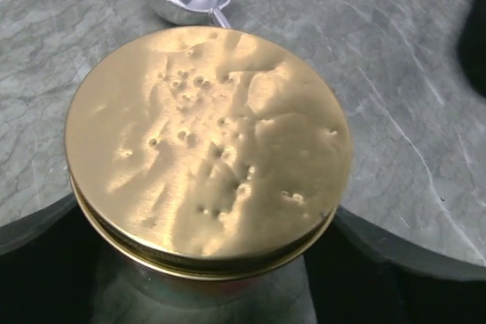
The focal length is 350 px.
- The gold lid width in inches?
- 3.0 inches
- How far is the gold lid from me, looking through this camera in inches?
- 3.6 inches
